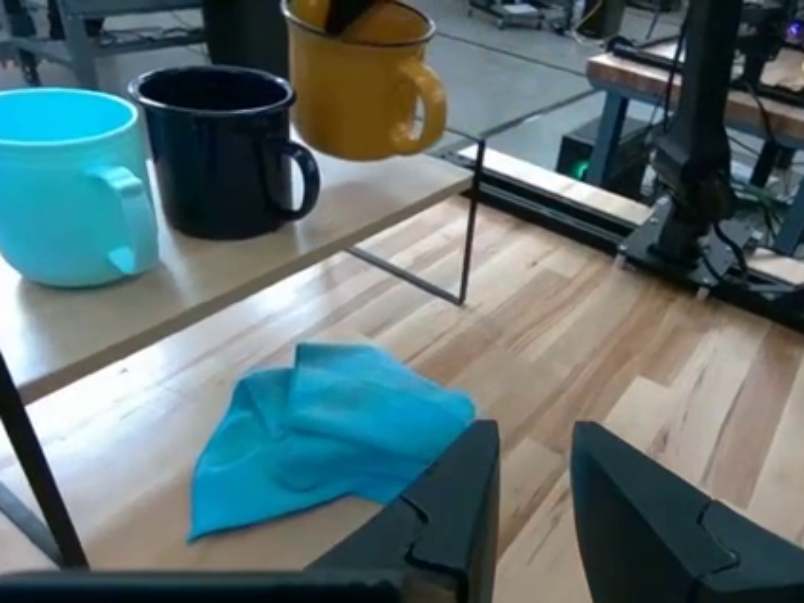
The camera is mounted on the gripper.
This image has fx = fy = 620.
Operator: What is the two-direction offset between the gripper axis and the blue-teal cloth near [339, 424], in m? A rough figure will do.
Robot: Move 0.12 m left and 0.14 m down.
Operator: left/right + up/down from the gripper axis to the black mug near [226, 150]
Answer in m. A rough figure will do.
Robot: You'd move 0.17 m left and 0.04 m up.
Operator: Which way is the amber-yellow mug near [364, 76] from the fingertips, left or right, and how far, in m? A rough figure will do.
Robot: Maybe 0.10 m left.
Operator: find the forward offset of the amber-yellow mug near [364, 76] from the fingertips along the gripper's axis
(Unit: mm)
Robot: Roughly 373 mm ahead of the tips.
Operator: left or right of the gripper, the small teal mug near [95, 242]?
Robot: Left, judging by the image.
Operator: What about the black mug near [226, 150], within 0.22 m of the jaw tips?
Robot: no
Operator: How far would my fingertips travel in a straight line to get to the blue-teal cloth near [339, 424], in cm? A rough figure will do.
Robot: Around 34 cm to the blue-teal cloth near [339, 424].
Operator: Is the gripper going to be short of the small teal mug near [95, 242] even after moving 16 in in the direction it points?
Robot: no
